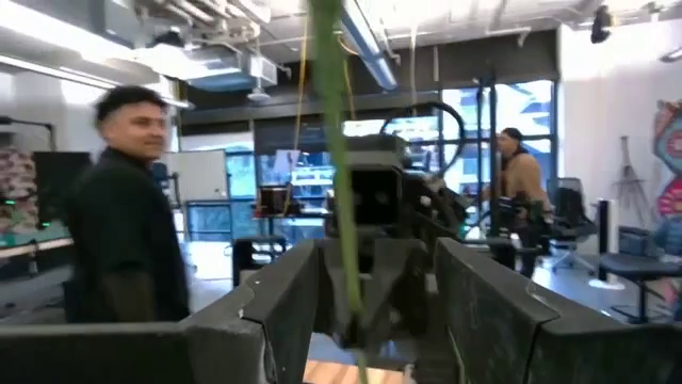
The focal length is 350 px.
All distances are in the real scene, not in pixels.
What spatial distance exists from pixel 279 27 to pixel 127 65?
2010mm

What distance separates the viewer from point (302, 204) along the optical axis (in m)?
4.41

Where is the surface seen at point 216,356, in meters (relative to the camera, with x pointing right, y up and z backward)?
(-0.015, -0.020, -0.042)

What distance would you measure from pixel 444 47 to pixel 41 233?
4985 mm

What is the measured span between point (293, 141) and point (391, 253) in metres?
4.92

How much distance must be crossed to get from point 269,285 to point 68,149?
5.33 metres

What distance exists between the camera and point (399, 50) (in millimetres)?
4891

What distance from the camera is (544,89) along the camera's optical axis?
440.5cm

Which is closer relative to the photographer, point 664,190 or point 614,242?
point 664,190

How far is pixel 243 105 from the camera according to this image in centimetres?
512.7

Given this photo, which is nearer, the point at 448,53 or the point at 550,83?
the point at 550,83

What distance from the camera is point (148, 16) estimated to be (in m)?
3.57

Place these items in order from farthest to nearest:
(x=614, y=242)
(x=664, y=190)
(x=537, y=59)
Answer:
(x=537, y=59)
(x=614, y=242)
(x=664, y=190)

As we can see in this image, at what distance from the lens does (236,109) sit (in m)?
5.16

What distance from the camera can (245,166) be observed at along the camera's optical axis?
5.13 meters

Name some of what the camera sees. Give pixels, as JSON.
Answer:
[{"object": "held stem", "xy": [341, 160]}]

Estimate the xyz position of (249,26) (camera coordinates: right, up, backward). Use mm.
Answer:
(-1068, 1911, -3878)

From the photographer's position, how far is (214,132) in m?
5.23
